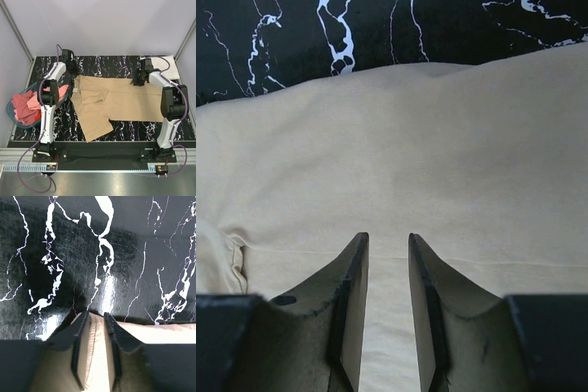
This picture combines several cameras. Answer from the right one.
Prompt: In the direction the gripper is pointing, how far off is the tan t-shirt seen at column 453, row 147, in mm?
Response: That'd be 55 millimetres.

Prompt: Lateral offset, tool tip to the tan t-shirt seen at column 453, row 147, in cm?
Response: For the tan t-shirt seen at column 453, row 147: 3.7 centimetres to the right.

